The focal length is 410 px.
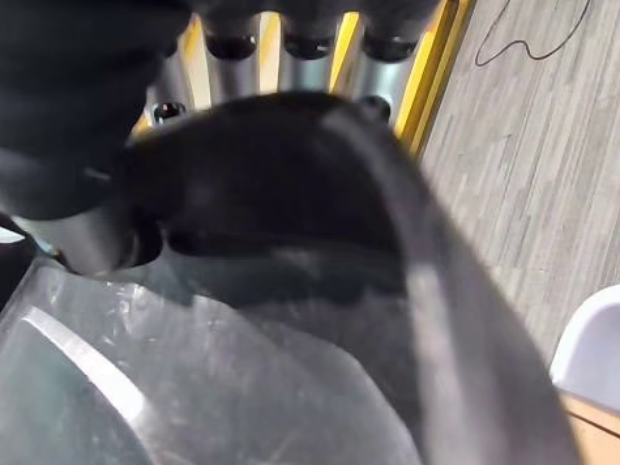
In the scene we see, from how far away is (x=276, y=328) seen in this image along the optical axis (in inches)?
5.64

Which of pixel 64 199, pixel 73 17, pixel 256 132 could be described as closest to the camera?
pixel 73 17

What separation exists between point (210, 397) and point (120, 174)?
0.312ft

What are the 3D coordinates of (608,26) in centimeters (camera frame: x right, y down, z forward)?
(81.6, -56.9, 123.8)

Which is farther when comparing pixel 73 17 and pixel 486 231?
pixel 486 231

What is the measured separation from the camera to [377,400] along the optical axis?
120 millimetres

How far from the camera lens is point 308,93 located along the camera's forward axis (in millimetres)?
108

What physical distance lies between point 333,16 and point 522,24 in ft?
6.245

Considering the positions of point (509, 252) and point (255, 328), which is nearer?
point (255, 328)

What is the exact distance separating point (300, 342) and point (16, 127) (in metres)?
0.105

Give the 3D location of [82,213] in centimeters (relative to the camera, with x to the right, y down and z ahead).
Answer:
(-5.3, -0.4, 8.8)

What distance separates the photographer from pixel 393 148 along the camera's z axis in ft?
0.351

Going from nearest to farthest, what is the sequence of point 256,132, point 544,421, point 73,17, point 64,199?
1. point 73,17
2. point 64,199
3. point 544,421
4. point 256,132

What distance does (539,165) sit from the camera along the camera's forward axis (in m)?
1.292

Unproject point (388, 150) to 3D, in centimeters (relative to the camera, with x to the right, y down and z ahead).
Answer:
(1.9, -2.1, 10.7)

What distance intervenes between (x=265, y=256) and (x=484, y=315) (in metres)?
0.070

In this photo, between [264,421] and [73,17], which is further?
[264,421]

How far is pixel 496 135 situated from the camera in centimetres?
156.2

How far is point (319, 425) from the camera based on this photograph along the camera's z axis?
12.5cm

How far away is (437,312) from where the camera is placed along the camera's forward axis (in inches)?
4.61

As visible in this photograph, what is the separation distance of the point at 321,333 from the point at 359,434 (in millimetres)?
31

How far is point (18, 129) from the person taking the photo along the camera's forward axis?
0.207 ft
